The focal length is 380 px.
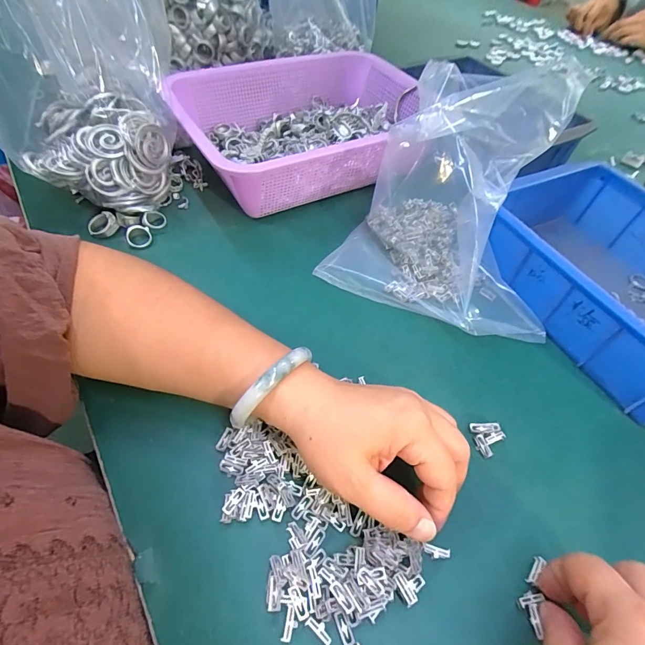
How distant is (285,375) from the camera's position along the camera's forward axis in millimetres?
226

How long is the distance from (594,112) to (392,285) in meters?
0.581

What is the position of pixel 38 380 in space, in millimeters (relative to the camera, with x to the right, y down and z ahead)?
(-173, 35, 229)

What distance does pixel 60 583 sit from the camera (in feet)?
0.578

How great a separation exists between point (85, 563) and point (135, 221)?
1.006 feet

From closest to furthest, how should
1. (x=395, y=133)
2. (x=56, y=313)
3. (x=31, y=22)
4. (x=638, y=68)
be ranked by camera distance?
1. (x=56, y=313)
2. (x=31, y=22)
3. (x=395, y=133)
4. (x=638, y=68)

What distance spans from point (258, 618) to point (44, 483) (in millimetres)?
139

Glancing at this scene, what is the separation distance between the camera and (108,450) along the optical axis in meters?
0.259

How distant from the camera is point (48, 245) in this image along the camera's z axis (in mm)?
247

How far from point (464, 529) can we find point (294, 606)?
0.116 metres

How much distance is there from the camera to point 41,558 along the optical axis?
0.578 ft

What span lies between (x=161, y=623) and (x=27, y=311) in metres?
0.187

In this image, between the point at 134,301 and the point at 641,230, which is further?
the point at 641,230

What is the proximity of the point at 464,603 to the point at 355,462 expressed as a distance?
0.114 meters

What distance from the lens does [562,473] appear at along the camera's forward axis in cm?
27.3

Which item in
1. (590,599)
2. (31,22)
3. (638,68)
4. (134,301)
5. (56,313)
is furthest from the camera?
(638,68)

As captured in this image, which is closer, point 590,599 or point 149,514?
point 590,599

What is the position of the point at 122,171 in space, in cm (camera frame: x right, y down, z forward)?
(-19.2, -14.5, 36.1)

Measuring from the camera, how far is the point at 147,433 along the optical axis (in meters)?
0.268

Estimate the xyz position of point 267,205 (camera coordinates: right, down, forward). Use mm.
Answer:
(-59, -125, 403)

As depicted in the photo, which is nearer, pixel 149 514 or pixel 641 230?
pixel 149 514

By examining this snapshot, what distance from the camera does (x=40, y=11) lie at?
0.940 feet

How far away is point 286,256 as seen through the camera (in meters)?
0.380
